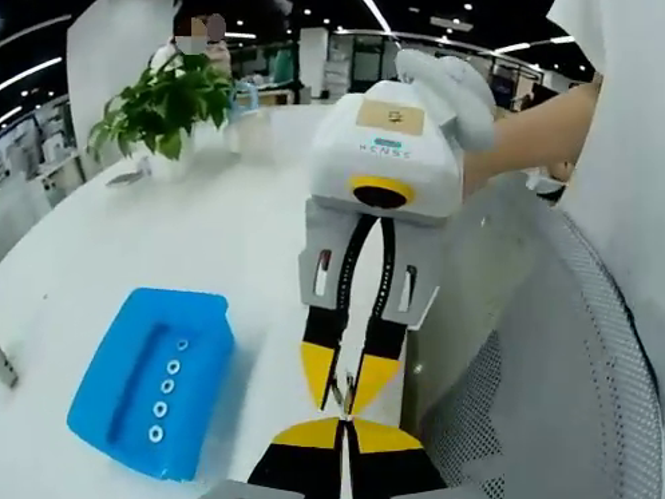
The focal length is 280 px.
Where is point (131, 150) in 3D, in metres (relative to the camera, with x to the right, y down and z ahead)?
(-0.509, -0.266, 0.555)

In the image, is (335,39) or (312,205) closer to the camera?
(312,205)

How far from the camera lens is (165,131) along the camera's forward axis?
52.3 cm

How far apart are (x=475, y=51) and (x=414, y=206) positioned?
197.05 inches

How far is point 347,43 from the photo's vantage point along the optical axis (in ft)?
12.101

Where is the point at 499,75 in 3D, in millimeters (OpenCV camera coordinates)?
(2460, -2761, 3163)

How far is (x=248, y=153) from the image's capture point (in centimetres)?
63.8

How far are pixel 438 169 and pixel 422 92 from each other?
3.4 centimetres

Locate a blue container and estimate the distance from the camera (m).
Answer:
(153, 381), 0.213 m

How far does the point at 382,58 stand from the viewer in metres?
3.800

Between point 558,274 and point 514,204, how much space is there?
0.097 meters

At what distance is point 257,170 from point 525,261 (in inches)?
22.63

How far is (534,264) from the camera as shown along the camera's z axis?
0.675ft

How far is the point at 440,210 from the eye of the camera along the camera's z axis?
0.383 feet

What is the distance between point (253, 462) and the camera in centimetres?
16.7

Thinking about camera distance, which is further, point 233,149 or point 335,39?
point 335,39

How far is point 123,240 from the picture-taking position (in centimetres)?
41.9

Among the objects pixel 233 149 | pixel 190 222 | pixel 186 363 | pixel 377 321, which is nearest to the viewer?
pixel 377 321
